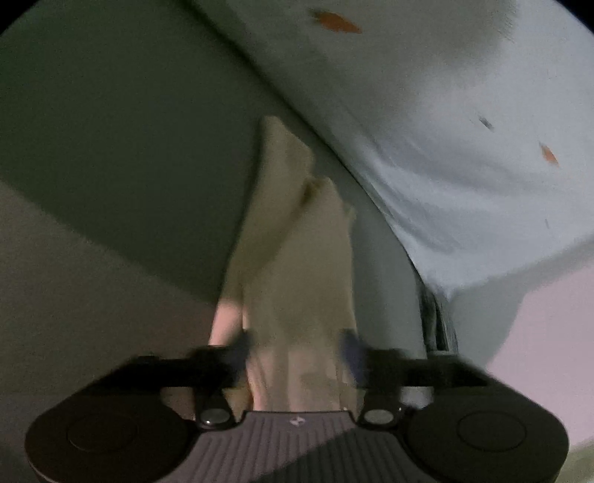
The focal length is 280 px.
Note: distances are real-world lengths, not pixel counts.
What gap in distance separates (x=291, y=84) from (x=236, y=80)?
123 millimetres

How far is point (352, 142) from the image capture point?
485 millimetres

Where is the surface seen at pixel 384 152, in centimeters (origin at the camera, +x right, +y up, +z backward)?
(16.2, 22.1, -49.2)

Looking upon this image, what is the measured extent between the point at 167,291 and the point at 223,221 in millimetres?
84

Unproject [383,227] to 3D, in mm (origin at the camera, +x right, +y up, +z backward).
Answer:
(192, 91, -618)

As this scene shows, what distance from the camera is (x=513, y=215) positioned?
1.869ft

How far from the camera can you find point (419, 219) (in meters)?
0.640

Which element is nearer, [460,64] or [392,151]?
[460,64]

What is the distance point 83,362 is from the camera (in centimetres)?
10.5

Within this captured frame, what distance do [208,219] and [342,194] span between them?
31.4 centimetres

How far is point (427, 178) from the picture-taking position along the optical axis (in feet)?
1.718

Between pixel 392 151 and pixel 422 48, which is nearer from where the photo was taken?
pixel 422 48

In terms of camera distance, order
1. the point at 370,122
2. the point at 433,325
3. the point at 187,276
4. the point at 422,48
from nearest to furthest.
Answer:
the point at 187,276
the point at 422,48
the point at 370,122
the point at 433,325

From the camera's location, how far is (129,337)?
0.133 metres

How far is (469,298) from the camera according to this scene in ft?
2.969

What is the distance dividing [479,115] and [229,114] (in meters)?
0.425

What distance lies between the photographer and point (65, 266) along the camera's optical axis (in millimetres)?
112

